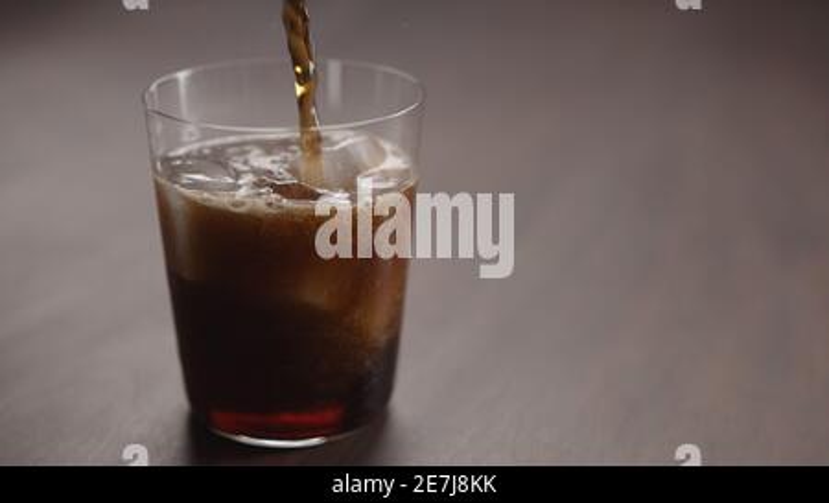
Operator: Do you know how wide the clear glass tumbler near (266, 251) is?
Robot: It's about 7.2 centimetres across.
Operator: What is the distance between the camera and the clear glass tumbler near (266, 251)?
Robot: It's 55.5 centimetres away.
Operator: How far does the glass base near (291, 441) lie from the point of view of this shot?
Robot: Maybe 58.3 centimetres.
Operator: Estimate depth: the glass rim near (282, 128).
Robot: The depth is 58.1 centimetres.
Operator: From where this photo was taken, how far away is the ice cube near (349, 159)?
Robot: The ice cube near (349, 159) sits about 56.7 centimetres away.
